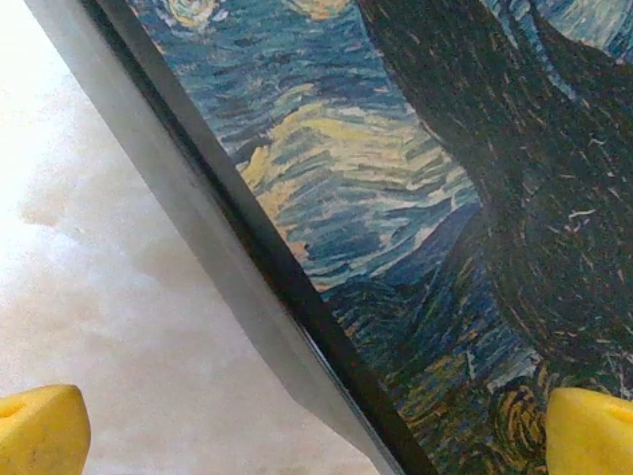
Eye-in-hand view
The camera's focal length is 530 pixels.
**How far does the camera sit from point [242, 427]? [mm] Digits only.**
163

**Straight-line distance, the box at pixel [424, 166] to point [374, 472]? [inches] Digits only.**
4.9

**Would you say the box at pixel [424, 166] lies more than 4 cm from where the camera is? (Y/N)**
Y

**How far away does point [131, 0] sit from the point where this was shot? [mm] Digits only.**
77

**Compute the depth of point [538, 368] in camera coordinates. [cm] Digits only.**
9.6

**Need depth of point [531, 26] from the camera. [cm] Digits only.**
10.0

